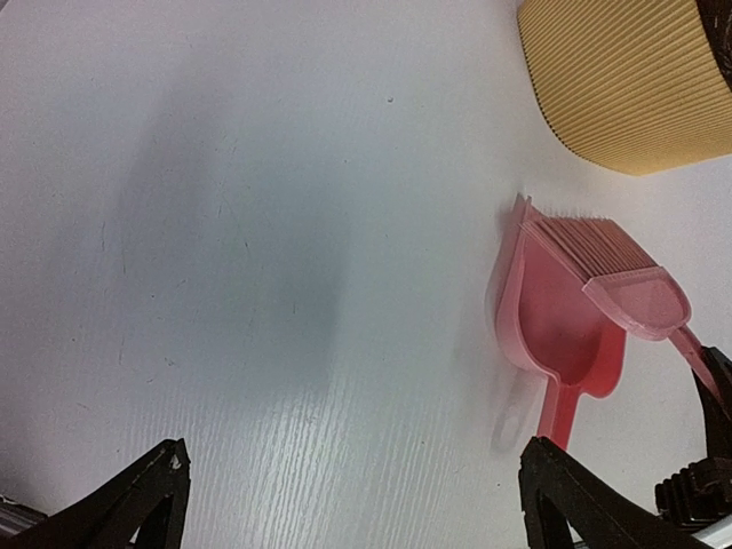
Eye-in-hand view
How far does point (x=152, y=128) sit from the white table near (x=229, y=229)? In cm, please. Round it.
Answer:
8 cm
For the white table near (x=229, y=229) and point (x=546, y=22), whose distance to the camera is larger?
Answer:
point (x=546, y=22)
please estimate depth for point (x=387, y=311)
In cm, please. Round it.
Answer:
24 cm
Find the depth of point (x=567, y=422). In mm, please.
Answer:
234 mm
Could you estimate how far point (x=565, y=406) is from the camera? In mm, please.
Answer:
240 mm
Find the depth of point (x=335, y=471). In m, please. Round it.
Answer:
0.22 m
